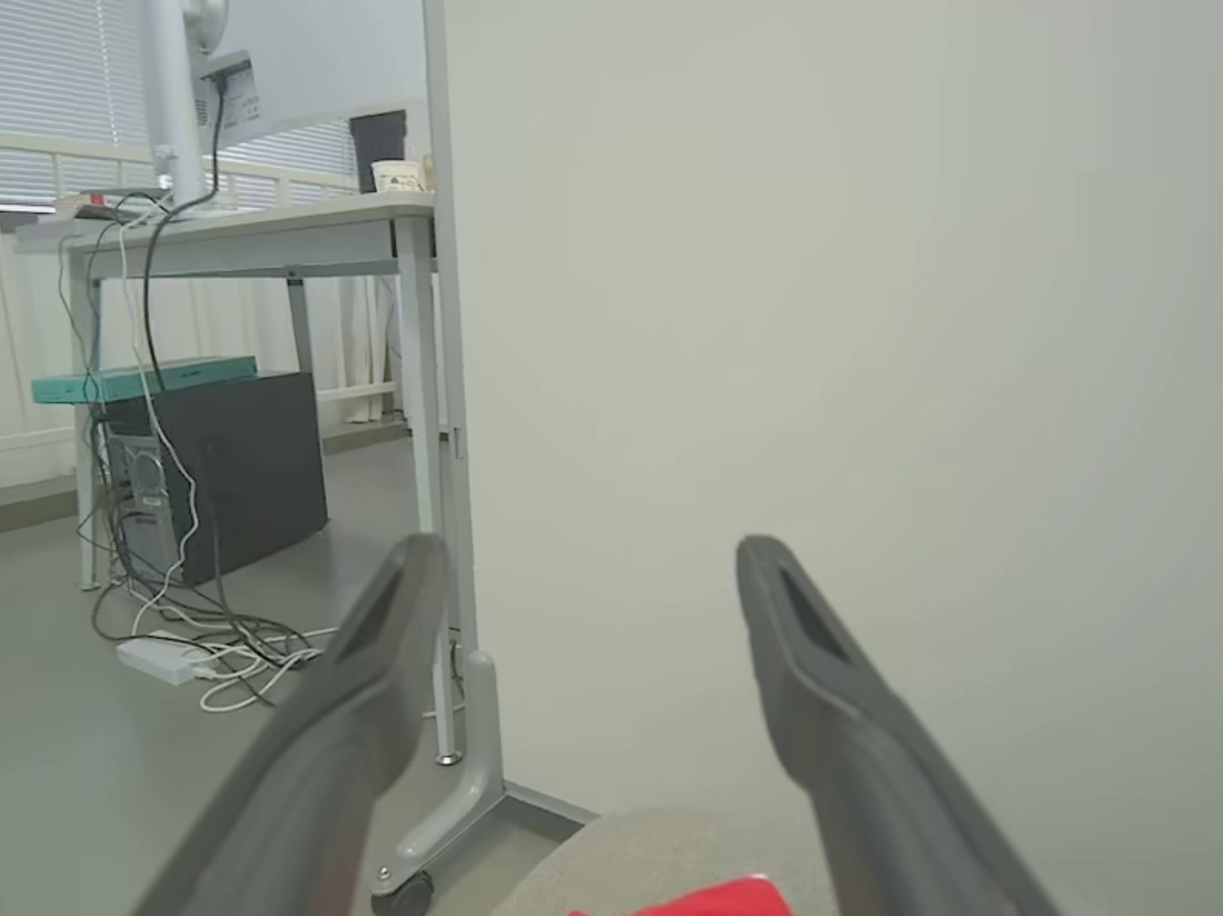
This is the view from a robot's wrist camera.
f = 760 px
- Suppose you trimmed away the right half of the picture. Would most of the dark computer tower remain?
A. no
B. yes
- B. yes
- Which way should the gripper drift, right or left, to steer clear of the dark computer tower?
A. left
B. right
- B. right
